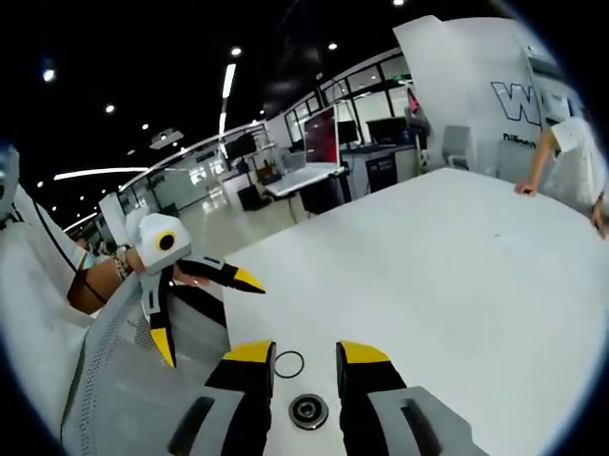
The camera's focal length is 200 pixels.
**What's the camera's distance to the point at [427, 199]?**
56.7 cm

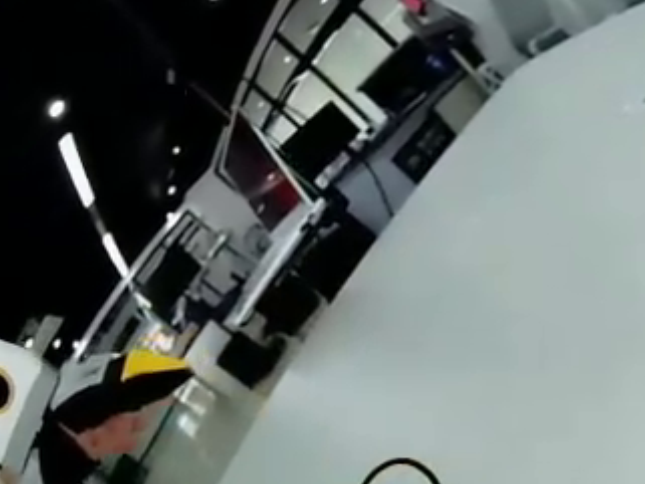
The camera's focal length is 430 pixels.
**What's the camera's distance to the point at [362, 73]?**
375.8 cm

